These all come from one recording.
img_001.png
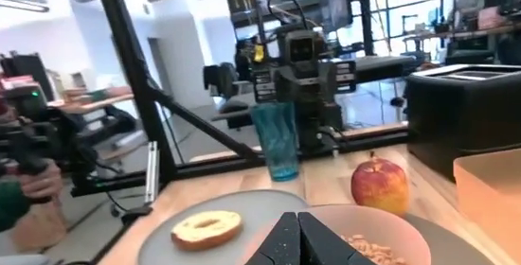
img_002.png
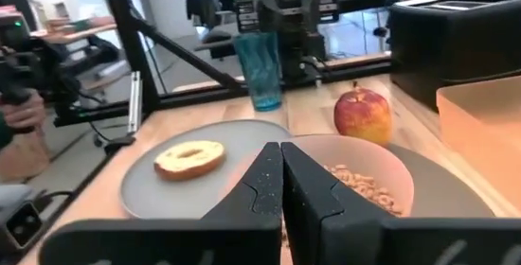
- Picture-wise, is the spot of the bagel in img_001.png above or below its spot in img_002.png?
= below
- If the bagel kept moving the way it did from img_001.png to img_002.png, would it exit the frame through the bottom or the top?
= the top
